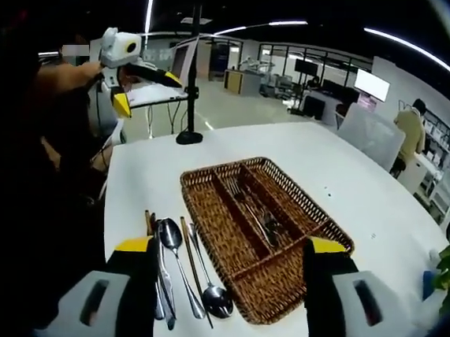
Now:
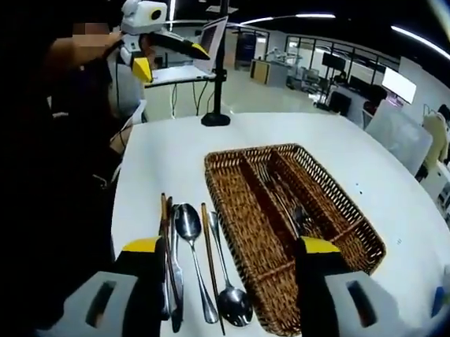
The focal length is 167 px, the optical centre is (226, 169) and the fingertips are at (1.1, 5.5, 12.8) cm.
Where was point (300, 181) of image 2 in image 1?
[267, 191]
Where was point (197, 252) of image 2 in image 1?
[180, 259]
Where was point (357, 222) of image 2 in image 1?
[323, 223]
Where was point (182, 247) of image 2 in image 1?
[167, 255]
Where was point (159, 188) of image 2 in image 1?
[143, 206]
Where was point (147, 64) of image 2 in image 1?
[125, 100]
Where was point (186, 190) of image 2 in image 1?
[166, 207]
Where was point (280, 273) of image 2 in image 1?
[253, 272]
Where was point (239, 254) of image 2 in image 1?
[215, 257]
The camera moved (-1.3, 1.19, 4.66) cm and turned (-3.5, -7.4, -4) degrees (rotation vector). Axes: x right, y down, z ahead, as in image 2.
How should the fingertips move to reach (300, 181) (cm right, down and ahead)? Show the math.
In image 1: (267, 191)
Lens distortion: too large to triangulate
Depth ~ 31.3 cm
Right of the camera ~ 14.9 cm
Down from the camera ~ 2.5 cm
Offset = (right, down, depth) - fingertips = (14.9, 2.5, 31.3) - (1.1, 5.5, 12.8) = (13.8, -3.0, 18.5) cm
Would closing now pinch that exact spot? no
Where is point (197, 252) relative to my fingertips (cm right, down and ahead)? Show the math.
In image 1: (180, 259)
Lens distortion: too large to triangulate
Depth ~ 23.0 cm
Right of the camera ~ -4.5 cm
Down from the camera ~ 12.8 cm
Offset = (right, down, depth) - fingertips = (-4.5, 12.8, 23.0) - (1.1, 5.5, 12.8) = (-5.6, 7.3, 10.2) cm
Would closing now pinch that exact spot? no
